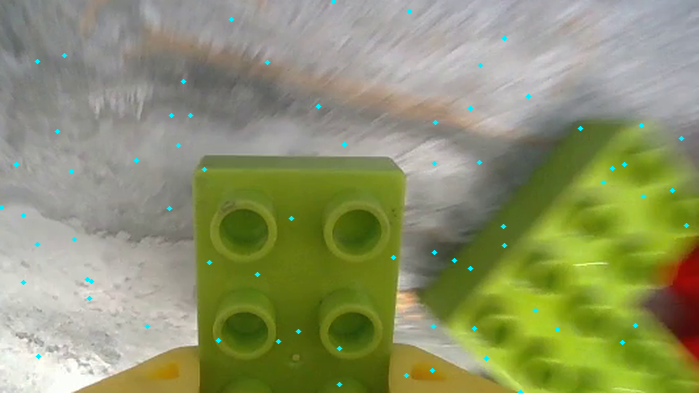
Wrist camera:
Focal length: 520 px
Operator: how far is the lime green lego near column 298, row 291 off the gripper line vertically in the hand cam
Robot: 0.9 inches up
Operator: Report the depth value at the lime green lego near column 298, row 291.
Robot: 3.1 inches
